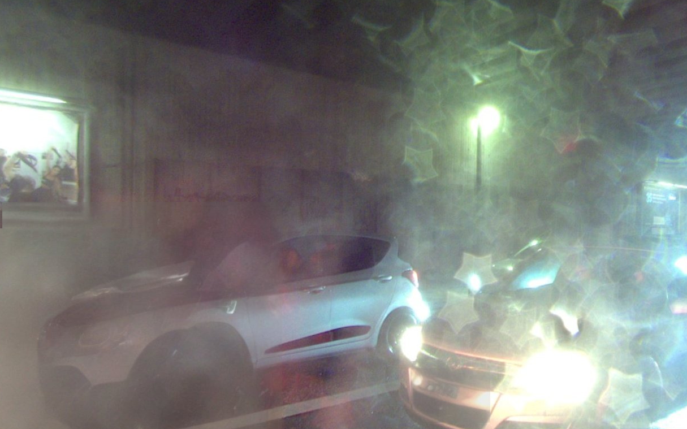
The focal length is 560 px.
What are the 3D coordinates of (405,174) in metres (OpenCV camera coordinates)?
(1.63, -1.01, 14.64)

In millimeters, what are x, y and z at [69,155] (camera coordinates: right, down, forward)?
(-4574, -956, 10157)

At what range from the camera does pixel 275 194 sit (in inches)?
493

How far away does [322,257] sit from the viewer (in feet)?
19.4

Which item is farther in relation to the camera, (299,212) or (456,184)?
(456,184)

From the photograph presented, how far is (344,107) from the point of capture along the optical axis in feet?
44.4

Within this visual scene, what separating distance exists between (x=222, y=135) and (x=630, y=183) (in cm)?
1716

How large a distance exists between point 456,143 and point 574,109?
5.08 meters

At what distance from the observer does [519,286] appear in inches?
182

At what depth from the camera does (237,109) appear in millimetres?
11993

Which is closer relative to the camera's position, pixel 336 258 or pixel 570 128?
pixel 336 258

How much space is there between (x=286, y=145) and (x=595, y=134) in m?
15.8

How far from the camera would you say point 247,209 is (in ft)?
39.7

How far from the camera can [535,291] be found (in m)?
4.99

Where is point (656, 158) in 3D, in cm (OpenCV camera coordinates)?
(1356, -235, 2301)

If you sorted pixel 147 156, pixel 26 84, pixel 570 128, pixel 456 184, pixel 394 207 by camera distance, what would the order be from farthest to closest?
pixel 570 128
pixel 456 184
pixel 394 207
pixel 147 156
pixel 26 84

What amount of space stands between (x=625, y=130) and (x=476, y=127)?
9.06 metres

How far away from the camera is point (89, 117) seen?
33.9 ft

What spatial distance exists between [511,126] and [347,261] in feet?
41.7

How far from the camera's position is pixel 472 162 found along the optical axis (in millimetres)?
16186

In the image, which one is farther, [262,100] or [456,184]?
[456,184]

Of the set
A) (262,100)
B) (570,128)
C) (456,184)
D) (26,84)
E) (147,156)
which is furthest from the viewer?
(570,128)

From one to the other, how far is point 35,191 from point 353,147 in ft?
21.7
